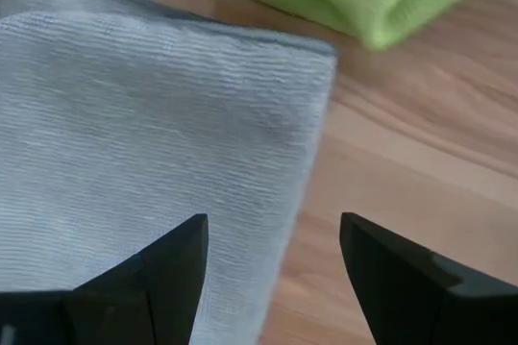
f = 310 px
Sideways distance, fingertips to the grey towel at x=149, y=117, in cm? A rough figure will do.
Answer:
Left 5 centimetres
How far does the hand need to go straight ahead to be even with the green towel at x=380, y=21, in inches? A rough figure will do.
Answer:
1 inch
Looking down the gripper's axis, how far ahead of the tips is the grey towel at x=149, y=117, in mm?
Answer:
43 millimetres
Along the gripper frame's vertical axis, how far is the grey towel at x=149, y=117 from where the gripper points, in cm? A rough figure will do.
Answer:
Up 3 centimetres
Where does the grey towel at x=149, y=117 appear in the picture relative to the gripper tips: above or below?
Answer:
Above
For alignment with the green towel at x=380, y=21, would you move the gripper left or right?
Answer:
Right
